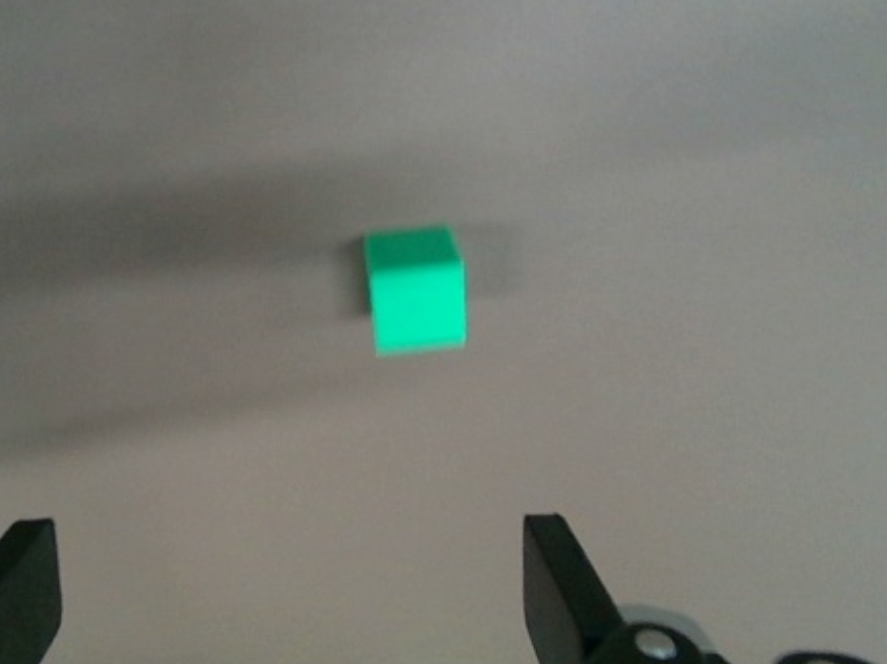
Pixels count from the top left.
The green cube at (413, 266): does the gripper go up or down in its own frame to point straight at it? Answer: Up
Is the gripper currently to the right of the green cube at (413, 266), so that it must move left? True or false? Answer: False
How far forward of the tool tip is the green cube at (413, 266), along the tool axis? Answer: 5.7in
